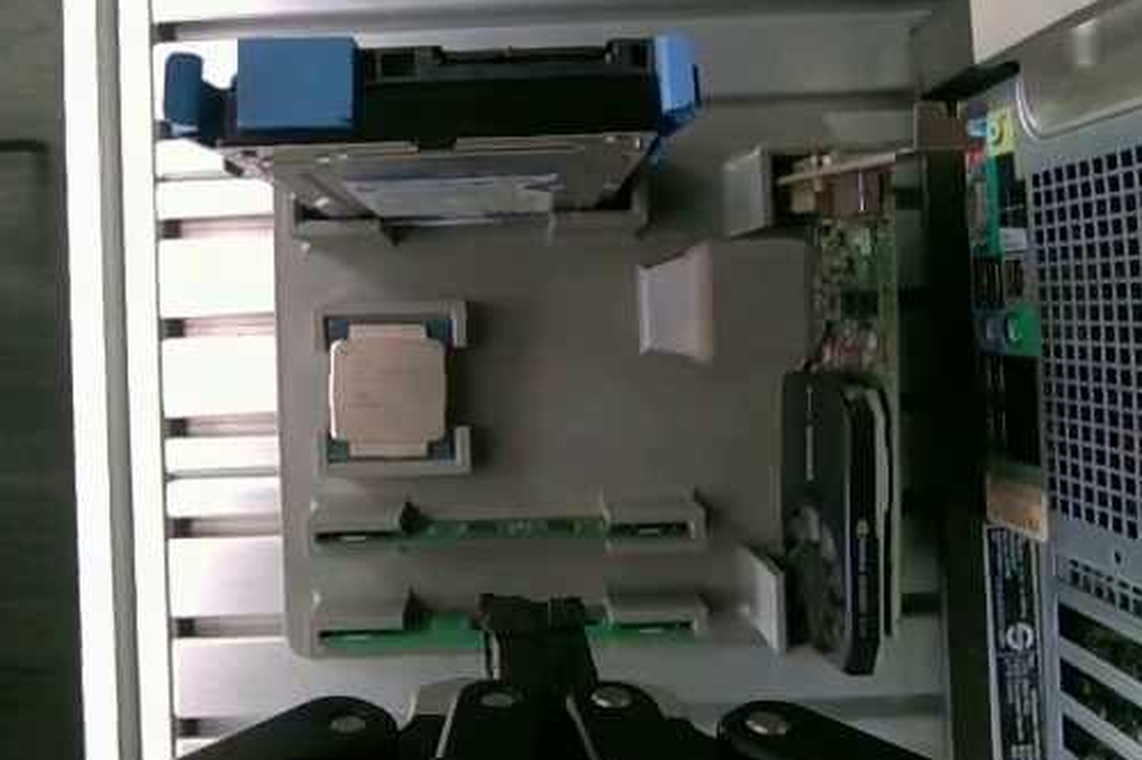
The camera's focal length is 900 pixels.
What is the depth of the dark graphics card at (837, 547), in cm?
28.4
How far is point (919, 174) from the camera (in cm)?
34.8
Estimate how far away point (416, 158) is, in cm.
21.5
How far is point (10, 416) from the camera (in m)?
1.214
